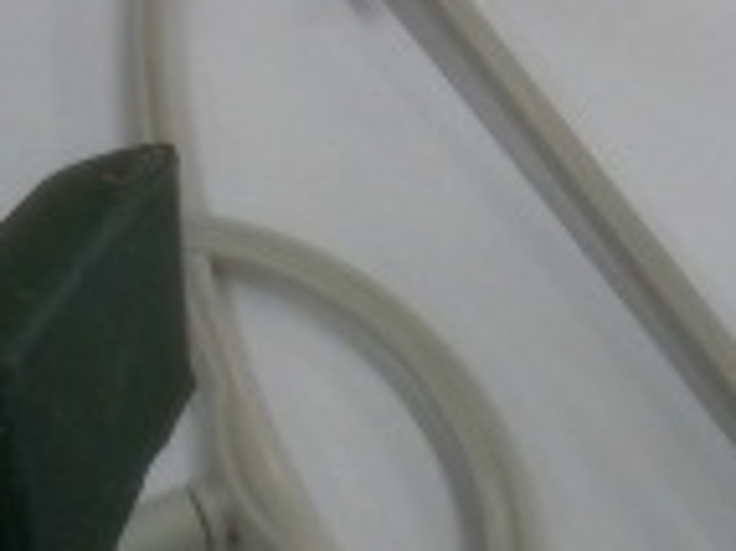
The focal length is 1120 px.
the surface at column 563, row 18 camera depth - 29.7 centimeters
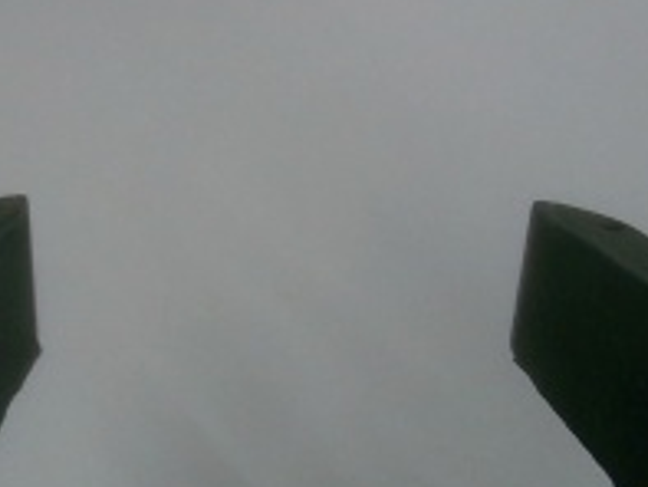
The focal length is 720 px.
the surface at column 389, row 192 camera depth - 23.7 centimeters
